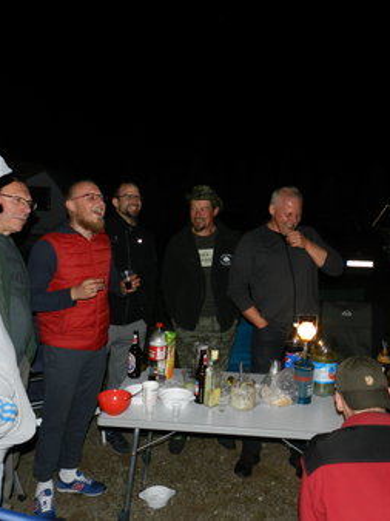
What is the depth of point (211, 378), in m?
2.22
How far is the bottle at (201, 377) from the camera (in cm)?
228.4
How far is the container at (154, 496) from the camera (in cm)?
264.6
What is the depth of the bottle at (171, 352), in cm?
264.8
